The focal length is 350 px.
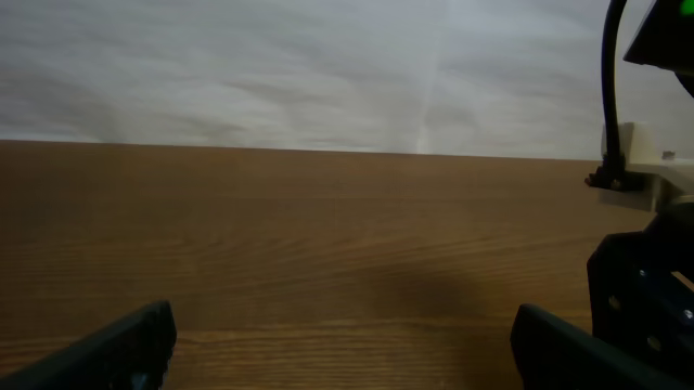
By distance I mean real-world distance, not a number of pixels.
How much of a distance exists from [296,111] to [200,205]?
9.51 inches

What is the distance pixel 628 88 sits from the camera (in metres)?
0.662

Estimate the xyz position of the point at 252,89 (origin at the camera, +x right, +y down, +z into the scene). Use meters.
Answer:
(-0.141, -0.173, 0.569)

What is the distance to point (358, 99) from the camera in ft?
1.978

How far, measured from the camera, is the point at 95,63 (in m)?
0.512

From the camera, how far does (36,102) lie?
1.733 ft

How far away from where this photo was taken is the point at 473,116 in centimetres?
64.9

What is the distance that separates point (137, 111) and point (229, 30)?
0.649ft

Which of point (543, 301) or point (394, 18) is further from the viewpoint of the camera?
point (394, 18)

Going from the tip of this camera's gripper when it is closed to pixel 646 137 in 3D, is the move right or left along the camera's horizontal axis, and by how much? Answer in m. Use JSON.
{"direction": "right", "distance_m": 0.180}

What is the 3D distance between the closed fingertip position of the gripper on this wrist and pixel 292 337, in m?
0.215

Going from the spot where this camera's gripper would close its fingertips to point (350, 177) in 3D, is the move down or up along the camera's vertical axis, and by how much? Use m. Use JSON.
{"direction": "up", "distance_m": 0.065}

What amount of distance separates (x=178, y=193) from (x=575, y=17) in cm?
68.2

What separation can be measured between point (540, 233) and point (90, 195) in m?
0.589

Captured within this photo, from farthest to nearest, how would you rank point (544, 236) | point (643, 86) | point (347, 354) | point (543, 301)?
1. point (643, 86)
2. point (544, 236)
3. point (543, 301)
4. point (347, 354)

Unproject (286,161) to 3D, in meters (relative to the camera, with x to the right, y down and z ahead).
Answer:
(-0.087, -0.056, 0.584)

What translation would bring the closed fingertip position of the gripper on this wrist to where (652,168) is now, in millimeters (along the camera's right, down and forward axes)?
(176, -51, 99)

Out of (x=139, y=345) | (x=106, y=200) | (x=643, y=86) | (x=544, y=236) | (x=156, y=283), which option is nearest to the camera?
(x=139, y=345)

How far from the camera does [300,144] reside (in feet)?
2.071

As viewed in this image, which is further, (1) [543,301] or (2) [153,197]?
(2) [153,197]

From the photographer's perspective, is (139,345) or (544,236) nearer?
(139,345)

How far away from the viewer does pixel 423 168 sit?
0.617m

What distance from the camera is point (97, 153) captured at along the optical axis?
1.776ft

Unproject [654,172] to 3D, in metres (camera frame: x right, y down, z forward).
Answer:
(0.177, -0.013, 0.195)

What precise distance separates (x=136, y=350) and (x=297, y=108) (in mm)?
547

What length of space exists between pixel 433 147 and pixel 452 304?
15.37 inches

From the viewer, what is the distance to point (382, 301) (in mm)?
336
